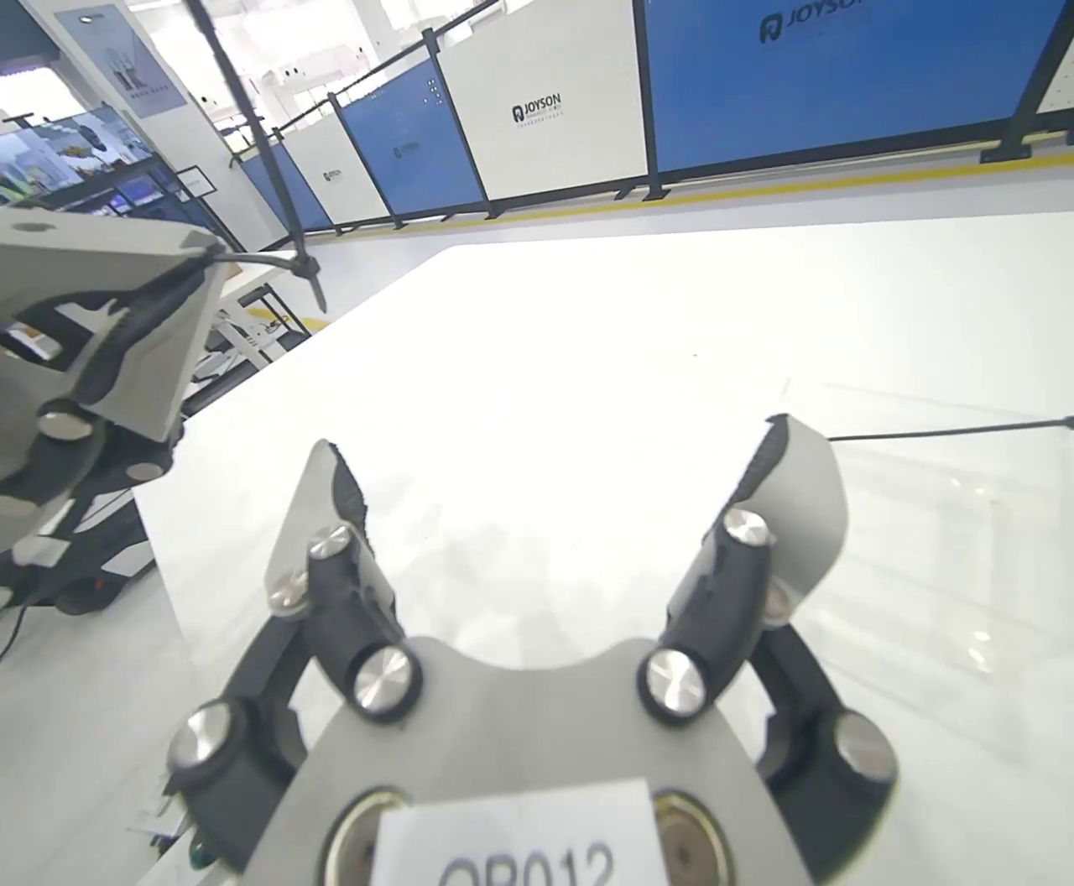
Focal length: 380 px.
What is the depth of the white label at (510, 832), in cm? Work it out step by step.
Real span ~ 3.2 cm
Endpoints: (378, 832), (656, 832)
Apparent span = 656 - 378 = 278 px
Distance = focal length * real span / apparent span = 380 * 3.2 / 278 = 4.4 cm
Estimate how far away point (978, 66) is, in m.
1.277
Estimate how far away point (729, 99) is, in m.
1.746
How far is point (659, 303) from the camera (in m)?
0.359
